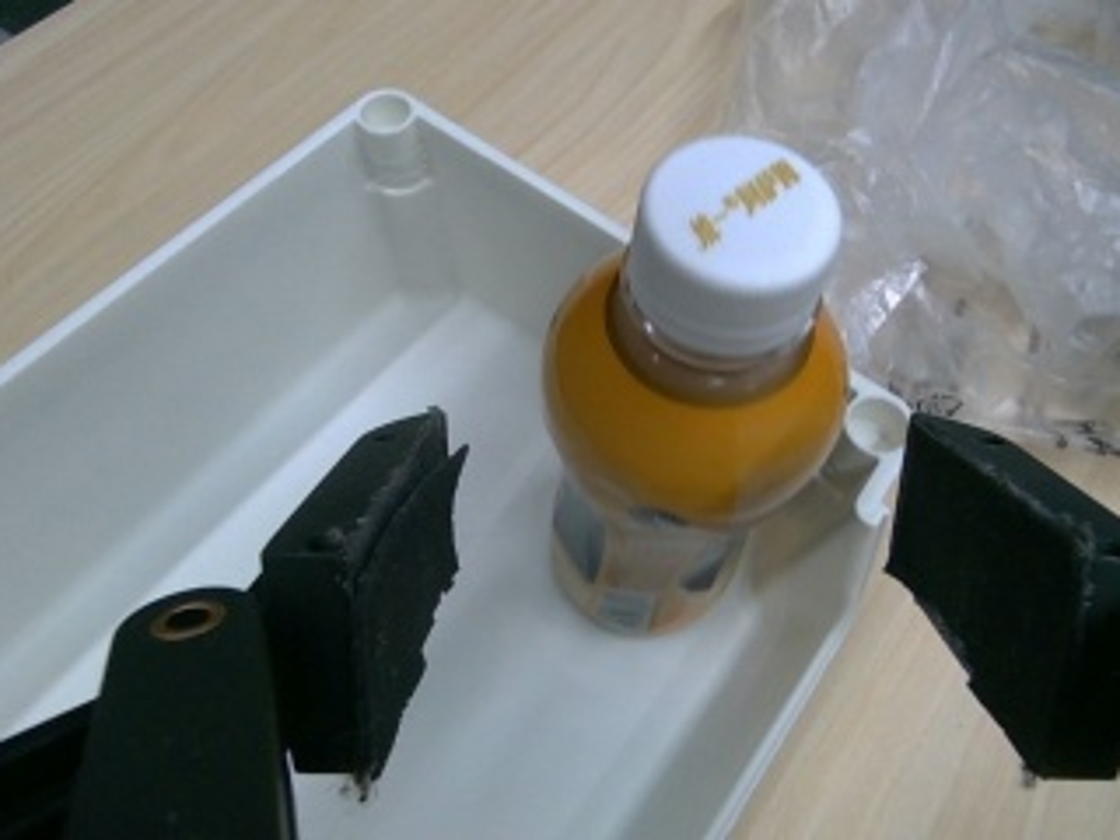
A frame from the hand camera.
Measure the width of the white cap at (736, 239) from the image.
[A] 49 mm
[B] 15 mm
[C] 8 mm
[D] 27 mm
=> D
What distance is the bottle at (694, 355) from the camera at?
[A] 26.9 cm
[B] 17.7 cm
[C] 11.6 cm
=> C
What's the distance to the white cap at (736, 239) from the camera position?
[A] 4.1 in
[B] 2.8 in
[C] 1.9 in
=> A
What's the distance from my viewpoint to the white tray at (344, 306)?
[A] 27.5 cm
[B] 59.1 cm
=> A
